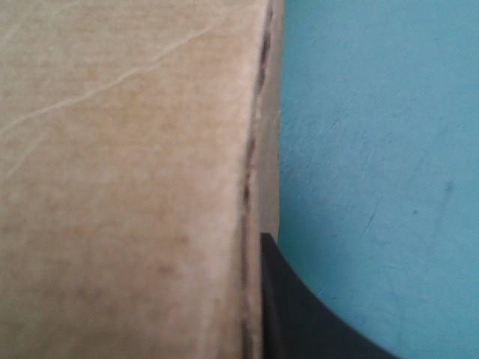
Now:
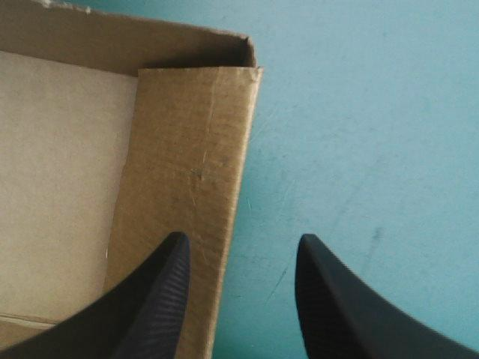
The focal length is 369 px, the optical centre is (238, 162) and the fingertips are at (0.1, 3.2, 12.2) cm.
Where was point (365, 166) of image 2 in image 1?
[432, 134]
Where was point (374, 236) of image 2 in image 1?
[446, 188]
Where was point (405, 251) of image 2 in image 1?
[476, 200]
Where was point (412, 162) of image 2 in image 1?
[473, 130]
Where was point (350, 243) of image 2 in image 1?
[426, 194]
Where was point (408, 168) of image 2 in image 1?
[470, 135]
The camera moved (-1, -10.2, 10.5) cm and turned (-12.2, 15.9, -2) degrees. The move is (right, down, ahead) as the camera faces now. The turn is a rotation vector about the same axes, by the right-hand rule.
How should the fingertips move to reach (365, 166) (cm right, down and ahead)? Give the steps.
In image 1: (432, 134)
Lens distortion: small
With the camera's turn undone = (432, 134) rotated by (12.2, -15.9, 2) degrees = (322, 64)
Shift in y = 64 − 166 = -102 px
Pixels from centre = 64 − 162 = -98 px
Depth = (focal length × move down − pixels from centre × move ahead) / shift = (369 × (-10.2) − (-98) × 10.5) / (-102) = (-3763.8 − (-1029)) / (-102) = -2734.8 / (-102) = 26.8 cm
Right of the camera = (x − centre x) × depth / focal length = (365 − 238) × 26.8 / 369 = 9.2 cm
Down from the camera = (y − centre y) × depth / focal length = (166 − 162) × 26.8 / 369 = 0.3 cm
From the fingertips = (right, down, depth) − fingertips = (9.2, 0.3, 26.8) − (0.1, 3.2, 12.2) = (9.1, -2.9, 14.6) cm
Would closing now pinch that exact spot? no
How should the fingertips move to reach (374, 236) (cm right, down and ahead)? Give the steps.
In image 1: (446, 188)
Lens distortion: small
With the camera's turn undone = (446, 188) rotated by (12.2, -15.9, 2) degrees = (328, 115)
Shift in y = 115 − 236 = -121 px
Pixels from centre = 115 − 162 = -47 px
Depth = (focal length × move down − pixels from centre × move ahead) / shift = (369 × (-10.2) − (-47) × 10.5) / (-121) = (-3763.8 − (-493.5)) / (-121) = -3270.3 / (-121) = 27.0 cm
Right of the camera ≈ 9.8 cm
Down from the camera ≈ 5.4 cm
From the fingertips = (right, down, depth) − fingertips = (9.8, 5.4, 27.0) − (0.1, 3.2, 12.2) = (9.7, 2.2, 14.8) cm
Would closing now pinch that exact spot? no
